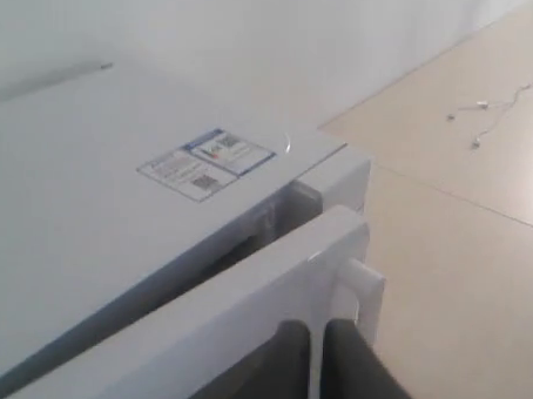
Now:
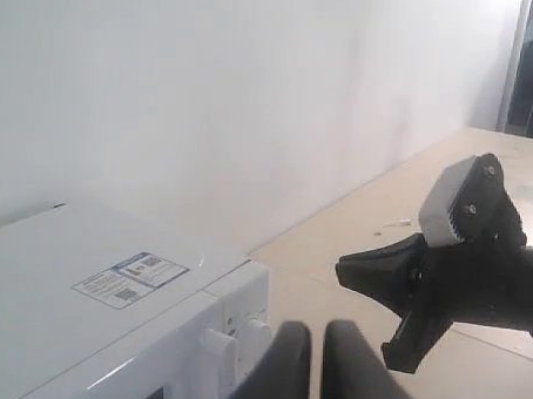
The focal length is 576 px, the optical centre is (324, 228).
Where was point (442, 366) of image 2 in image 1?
out of view
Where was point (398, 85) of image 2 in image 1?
out of view
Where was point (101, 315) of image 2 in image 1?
[177, 207]
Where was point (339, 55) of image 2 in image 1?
out of view
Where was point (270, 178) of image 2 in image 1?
[337, 47]
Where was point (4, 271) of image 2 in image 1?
[53, 146]
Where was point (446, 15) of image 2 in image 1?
out of view
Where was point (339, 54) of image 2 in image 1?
out of view
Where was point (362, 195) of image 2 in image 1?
[429, 72]
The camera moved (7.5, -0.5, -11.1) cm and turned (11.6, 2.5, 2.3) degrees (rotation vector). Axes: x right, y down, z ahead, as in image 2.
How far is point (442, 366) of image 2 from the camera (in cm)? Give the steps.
In image 1: out of view, so can't triangulate
Depth by eye: about 87.7 cm
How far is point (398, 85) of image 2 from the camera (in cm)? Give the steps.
In image 1: out of view, so can't triangulate
Depth by eye: about 150.3 cm
